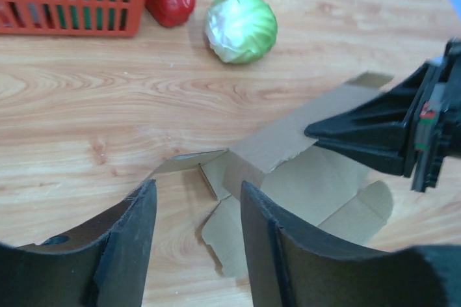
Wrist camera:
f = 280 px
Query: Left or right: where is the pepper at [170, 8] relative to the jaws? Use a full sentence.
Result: To center on the pepper at [170, 8], the arm must translate left.
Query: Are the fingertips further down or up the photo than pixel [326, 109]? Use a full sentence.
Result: The fingertips are further down in the photo.
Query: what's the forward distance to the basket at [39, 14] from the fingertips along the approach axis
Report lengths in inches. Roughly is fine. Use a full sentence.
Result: Looking down the gripper's axis, the fingertips are behind the basket by 10 in.
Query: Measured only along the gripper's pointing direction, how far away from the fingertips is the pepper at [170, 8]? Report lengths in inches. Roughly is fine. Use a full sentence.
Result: Along where the gripper points, the separation between its tips and the pepper at [170, 8] is 12 in.
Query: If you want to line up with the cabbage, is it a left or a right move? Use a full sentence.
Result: Relative to the end effector, the cabbage falls on the right.
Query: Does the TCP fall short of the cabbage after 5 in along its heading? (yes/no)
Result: yes
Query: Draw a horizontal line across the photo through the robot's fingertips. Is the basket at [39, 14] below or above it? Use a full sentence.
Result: In the photo, the basket at [39, 14] is above the robot's fingertips.
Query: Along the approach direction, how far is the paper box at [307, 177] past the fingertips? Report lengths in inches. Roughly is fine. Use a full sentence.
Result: Looking down the gripper's axis, the fingertips are behind the paper box by 5 in.
